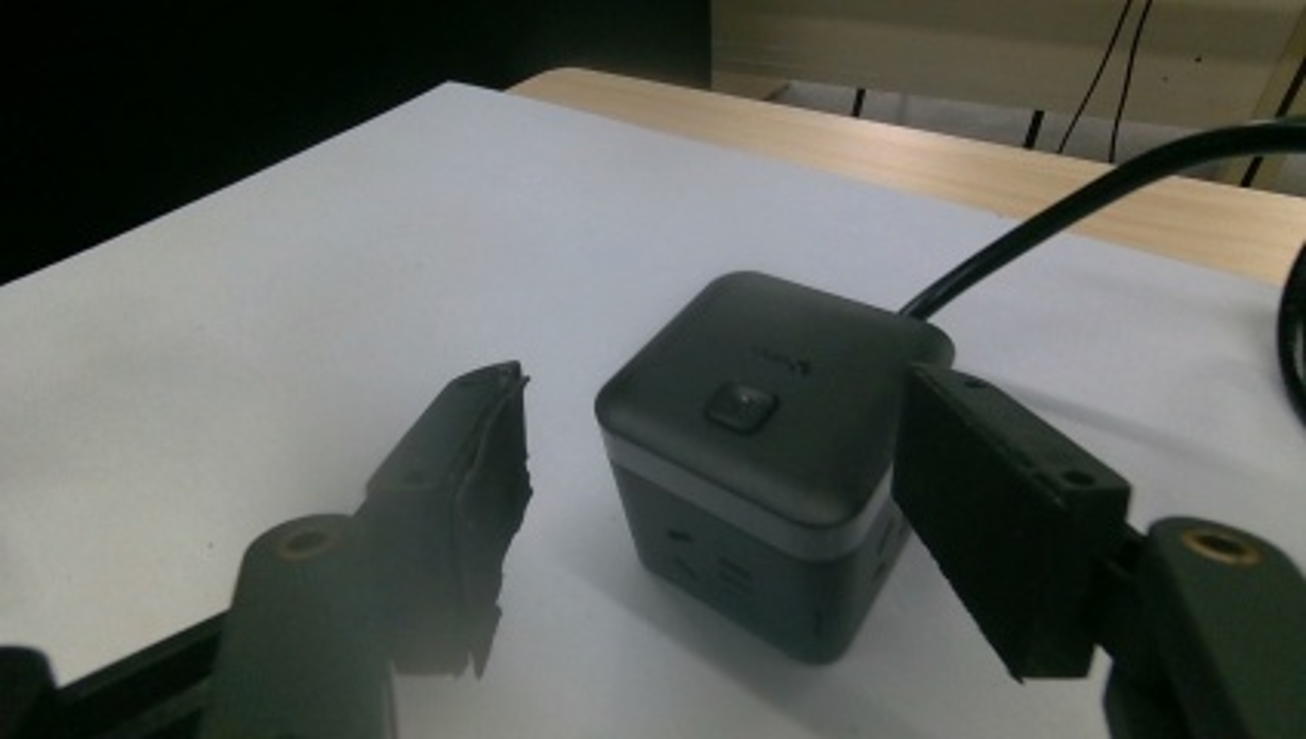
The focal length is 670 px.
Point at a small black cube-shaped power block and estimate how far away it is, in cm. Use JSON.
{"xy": [746, 407], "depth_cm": 13.0}
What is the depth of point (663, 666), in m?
0.154
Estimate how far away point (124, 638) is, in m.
0.181
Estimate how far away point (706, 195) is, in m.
0.308
